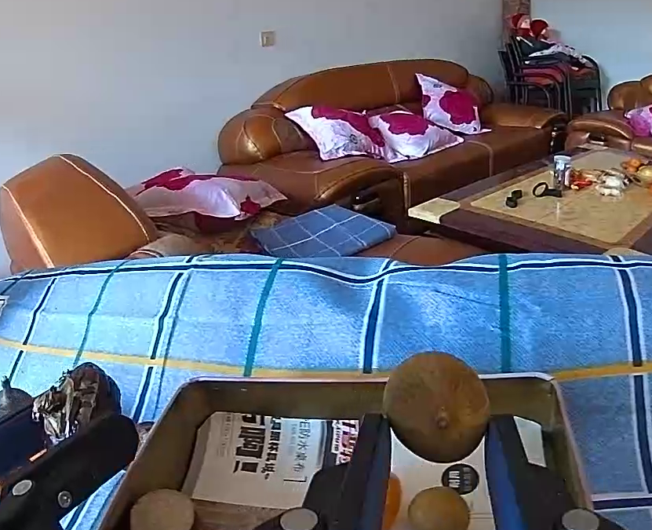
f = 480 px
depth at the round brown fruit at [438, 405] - 10.9 centimeters.
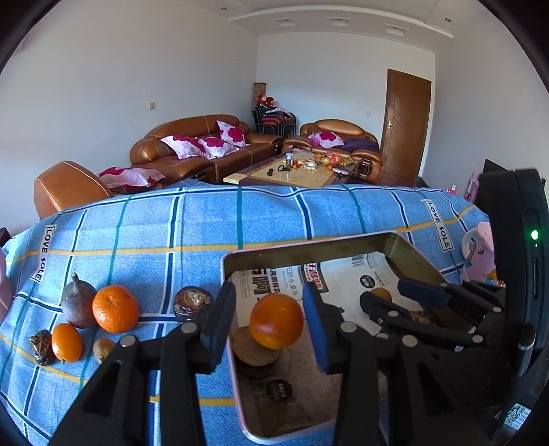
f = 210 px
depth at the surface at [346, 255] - 22.6 centimeters.
